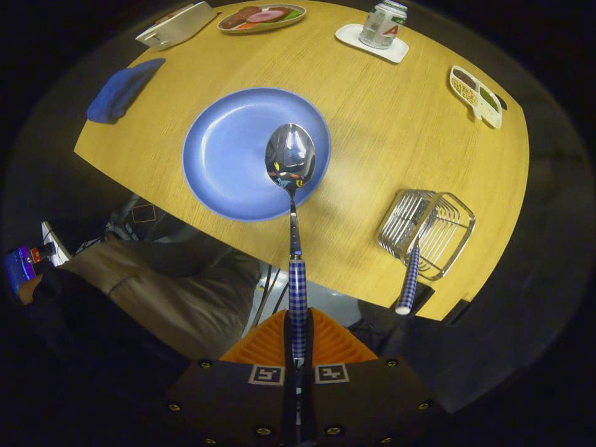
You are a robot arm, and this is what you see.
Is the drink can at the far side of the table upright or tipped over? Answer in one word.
Upright
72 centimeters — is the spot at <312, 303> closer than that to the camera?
no
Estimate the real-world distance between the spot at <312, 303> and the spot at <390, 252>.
approx. 105 centimeters
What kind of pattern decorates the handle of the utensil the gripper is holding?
It has a blue and white checkered pattern.
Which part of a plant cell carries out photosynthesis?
The chloroplast
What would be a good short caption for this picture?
Gripper holding a spoon over a dining table
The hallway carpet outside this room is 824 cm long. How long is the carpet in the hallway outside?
824 cm
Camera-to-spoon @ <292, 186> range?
approx. 18 centimeters
